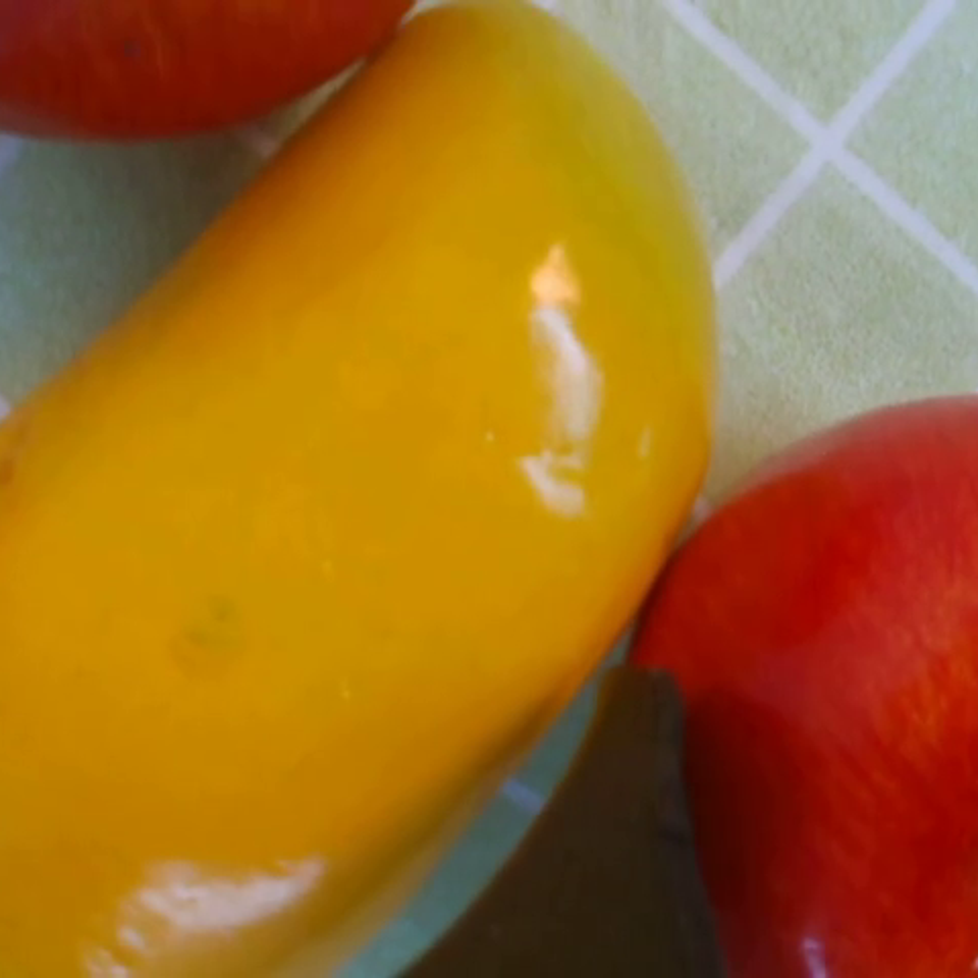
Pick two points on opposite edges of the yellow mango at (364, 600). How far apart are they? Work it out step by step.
Physical span ≈ 5.7 cm
Edges: (101, 338), (518, 754)
Apparent span = √((518 - 101)² + (754 - 338)²) = 589 px
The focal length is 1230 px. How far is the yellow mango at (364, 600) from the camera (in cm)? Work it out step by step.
Depth = focal length · physical span / apparent span = 1230 · 5.7 / 589 = 11.9 cm
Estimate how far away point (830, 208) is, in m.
0.16
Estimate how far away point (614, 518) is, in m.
0.12
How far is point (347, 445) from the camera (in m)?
0.11
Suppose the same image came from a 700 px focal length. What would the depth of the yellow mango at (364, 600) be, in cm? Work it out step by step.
Depth = focal length · physical span / apparent span = 700 · 5.7 / 589 = 6.8 cm
